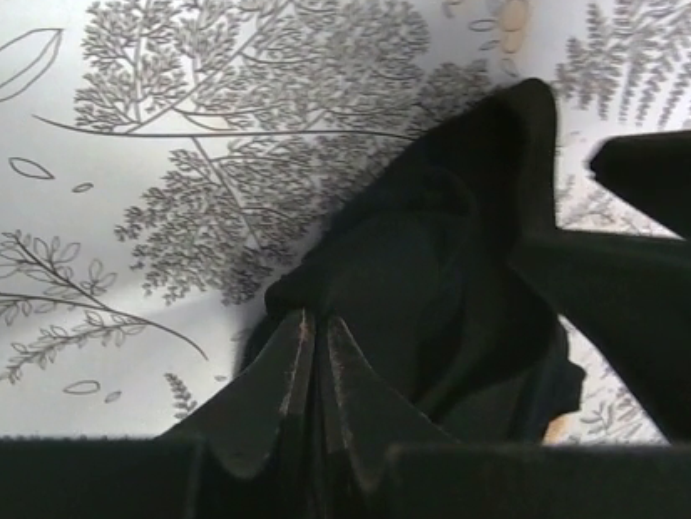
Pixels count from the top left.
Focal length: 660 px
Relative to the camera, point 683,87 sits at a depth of 26.0 cm.
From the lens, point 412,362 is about 20.0 cm away.
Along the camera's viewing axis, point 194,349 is 17.6 cm out.
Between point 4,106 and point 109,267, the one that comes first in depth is point 4,106.
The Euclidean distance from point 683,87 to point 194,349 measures 21.4 cm.
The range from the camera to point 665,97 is 25.5 cm.
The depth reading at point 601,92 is 22.9 cm.
